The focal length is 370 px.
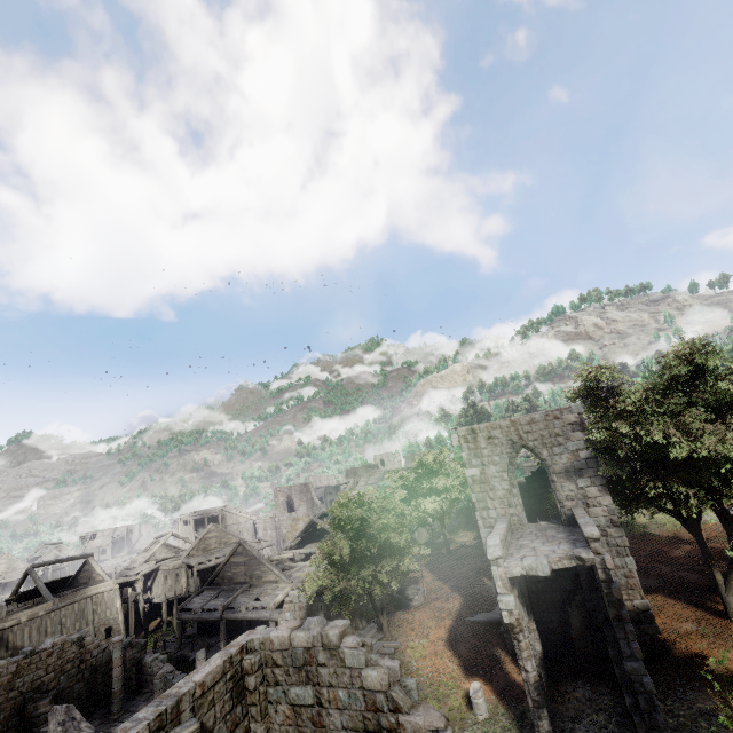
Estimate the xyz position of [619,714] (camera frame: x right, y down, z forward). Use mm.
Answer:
(8775, 12078, 12734)

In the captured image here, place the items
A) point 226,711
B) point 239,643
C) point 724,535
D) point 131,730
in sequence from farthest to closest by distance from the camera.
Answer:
point 724,535, point 239,643, point 226,711, point 131,730

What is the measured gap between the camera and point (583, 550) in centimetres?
1266

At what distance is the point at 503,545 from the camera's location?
13.7 m

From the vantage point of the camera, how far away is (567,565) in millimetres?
12539

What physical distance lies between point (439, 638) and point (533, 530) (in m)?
7.60

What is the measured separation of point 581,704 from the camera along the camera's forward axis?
44.3 ft

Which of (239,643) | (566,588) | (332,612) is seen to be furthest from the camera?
(332,612)

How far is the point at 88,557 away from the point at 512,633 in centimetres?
4320

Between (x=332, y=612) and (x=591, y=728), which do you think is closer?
(x=591, y=728)

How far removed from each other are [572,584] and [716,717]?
5275 millimetres

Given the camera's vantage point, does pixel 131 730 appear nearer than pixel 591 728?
Yes

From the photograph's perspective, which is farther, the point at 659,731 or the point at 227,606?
the point at 227,606

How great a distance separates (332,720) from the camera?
909 cm

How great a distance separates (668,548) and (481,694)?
53.2ft

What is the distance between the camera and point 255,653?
32.9ft

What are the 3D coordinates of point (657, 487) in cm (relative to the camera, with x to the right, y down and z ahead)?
(1199, 497, 1507)

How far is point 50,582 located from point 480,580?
4159 cm

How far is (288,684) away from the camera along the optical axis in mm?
9727

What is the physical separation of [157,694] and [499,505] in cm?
2123

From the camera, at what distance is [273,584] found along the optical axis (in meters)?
26.3

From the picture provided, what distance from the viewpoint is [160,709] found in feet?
25.5

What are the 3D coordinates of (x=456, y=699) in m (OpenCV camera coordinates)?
(3.65, 13.49, 14.86)
